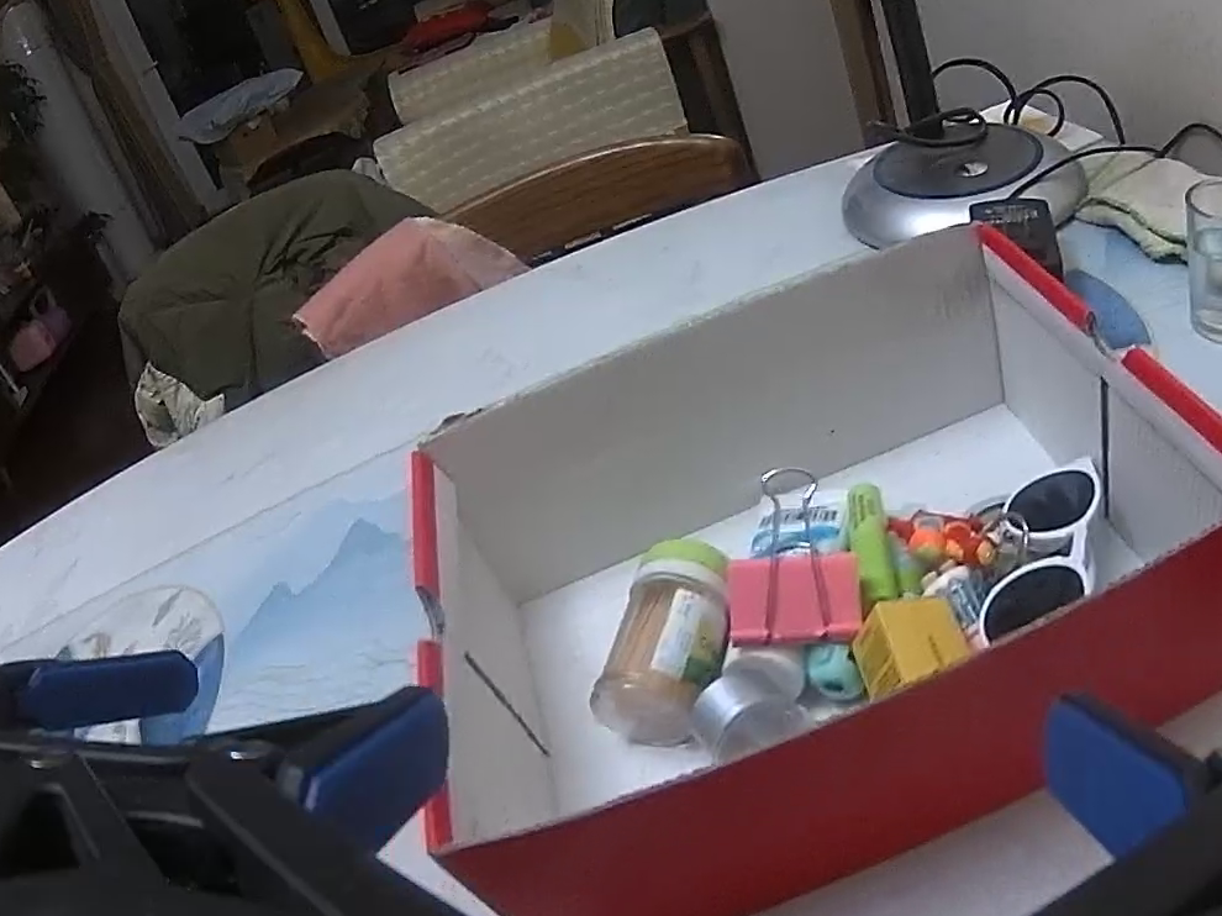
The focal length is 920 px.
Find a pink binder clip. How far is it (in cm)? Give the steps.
Position in the image: (793, 599)
Edge pixels: (739, 559), (848, 552)
Size in the image = sqrt((848 - 739)**2 + (559 - 552)**2) = 109 px
Actual size ~ 4.3 cm
Depth = focal length * actual size / size in the image = 920 * 4.3 / 109 = 36.3 cm
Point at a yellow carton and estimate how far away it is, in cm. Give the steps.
Position in the image: (914, 645)
Edge pixels: (857, 661), (956, 616)
Size in the image = sqrt((956 - 857)**2 + (661 - 616)**2) = 109 px
Actual size ~ 4.1 cm
Depth = focal length * actual size / size in the image = 920 * 4.1 / 109 = 34.6 cm
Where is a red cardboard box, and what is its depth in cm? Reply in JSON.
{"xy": [895, 790], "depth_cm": 28.1}
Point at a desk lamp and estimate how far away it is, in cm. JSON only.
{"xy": [957, 185], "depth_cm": 61.5}
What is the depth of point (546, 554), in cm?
45.1
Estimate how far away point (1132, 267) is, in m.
0.546
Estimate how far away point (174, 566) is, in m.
0.594
